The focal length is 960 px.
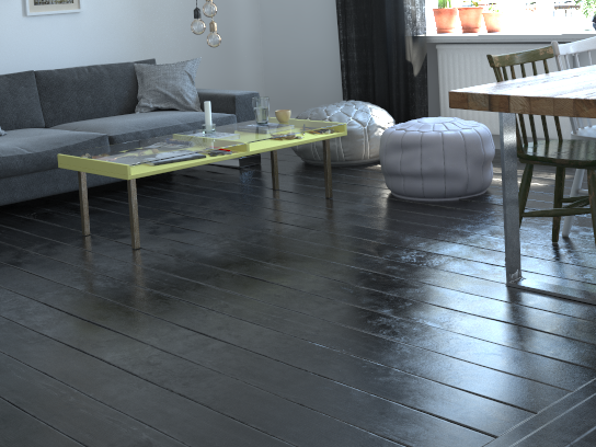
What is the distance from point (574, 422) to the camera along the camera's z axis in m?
2.53

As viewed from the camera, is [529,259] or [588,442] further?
[529,259]

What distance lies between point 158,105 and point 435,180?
2.19 meters

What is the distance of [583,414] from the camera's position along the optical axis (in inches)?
101

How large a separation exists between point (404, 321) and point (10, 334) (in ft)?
4.39

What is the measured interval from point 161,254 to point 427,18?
3.31 m

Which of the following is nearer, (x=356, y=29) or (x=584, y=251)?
(x=584, y=251)

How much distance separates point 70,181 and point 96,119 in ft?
2.59

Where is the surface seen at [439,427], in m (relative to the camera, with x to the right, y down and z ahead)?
(0.35, 0.50, 2.55)

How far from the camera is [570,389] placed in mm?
2728

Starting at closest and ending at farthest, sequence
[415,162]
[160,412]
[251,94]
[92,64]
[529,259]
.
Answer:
1. [160,412]
2. [529,259]
3. [415,162]
4. [251,94]
5. [92,64]

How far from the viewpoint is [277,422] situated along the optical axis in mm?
2621

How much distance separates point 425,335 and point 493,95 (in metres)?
0.86

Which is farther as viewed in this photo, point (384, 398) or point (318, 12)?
point (318, 12)

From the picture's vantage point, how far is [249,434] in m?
2.56

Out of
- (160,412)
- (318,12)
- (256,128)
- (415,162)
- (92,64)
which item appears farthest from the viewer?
(256,128)

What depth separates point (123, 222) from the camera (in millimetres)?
4937

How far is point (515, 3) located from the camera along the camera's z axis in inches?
257

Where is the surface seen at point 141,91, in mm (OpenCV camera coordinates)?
(-1048, -878, 6407)

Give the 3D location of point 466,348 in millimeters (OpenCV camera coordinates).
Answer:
(508, 370, 3049)

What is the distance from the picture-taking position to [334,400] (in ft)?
8.98

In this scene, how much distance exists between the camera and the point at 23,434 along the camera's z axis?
8.62 ft

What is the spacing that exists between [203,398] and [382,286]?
110cm
